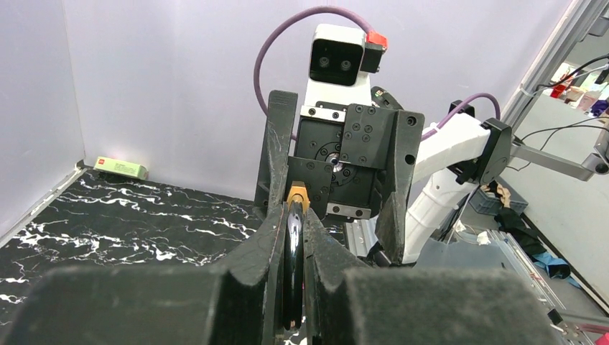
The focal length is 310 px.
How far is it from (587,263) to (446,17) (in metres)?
2.411

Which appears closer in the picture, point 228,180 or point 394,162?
point 394,162

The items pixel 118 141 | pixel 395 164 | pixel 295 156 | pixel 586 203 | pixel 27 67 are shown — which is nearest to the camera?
pixel 395 164

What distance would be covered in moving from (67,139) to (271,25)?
57.6 centimetres

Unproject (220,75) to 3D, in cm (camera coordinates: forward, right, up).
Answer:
(71.8, -18.1, 23.1)

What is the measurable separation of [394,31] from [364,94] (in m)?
0.482

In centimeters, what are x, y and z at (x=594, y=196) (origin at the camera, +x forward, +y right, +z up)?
(213.9, 206.0, -14.7)

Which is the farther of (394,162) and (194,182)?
(194,182)

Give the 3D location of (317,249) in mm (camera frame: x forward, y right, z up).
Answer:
(90, 5, -22)

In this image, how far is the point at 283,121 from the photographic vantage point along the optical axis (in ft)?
0.781

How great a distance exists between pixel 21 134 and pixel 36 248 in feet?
0.761

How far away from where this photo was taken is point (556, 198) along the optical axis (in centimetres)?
238.3

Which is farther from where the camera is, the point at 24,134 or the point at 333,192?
the point at 24,134

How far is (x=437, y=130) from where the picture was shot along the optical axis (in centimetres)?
44.2

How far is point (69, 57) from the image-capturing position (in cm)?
70.6

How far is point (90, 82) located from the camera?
2.414 ft

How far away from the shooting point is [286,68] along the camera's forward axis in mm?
708

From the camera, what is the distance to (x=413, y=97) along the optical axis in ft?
2.417

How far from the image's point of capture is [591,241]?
6.911 feet

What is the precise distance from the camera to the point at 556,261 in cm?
210.8

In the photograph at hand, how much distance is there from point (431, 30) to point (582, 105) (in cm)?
254.8

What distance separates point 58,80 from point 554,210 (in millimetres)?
3078

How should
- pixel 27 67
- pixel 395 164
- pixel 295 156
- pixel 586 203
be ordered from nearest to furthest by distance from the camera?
1. pixel 395 164
2. pixel 295 156
3. pixel 27 67
4. pixel 586 203
